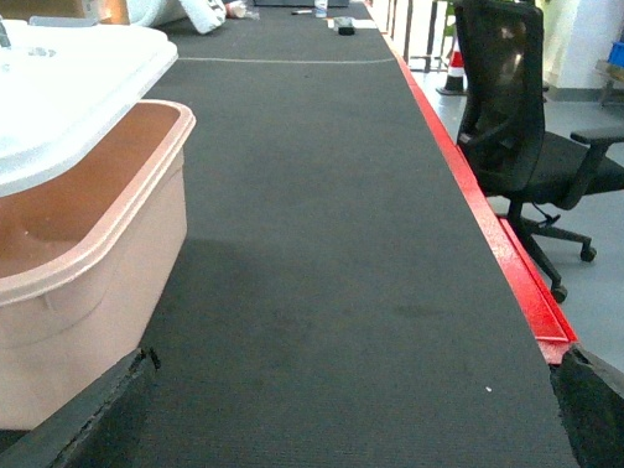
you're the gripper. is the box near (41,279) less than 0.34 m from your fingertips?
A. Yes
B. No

A

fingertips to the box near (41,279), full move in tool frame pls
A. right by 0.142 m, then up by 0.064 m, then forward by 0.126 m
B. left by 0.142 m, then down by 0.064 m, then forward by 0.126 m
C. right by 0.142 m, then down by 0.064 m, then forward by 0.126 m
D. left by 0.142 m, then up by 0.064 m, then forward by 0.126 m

B

